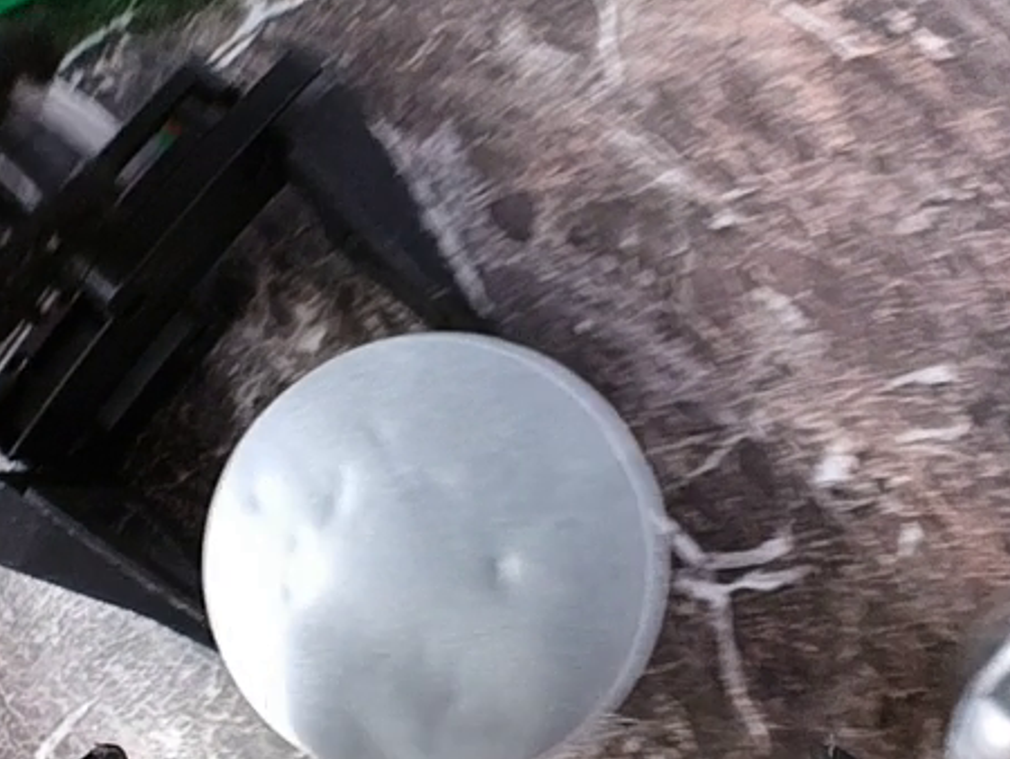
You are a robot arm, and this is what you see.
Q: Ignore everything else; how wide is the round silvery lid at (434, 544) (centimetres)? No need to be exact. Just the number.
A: 8
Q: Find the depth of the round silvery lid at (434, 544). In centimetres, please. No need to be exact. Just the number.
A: 13
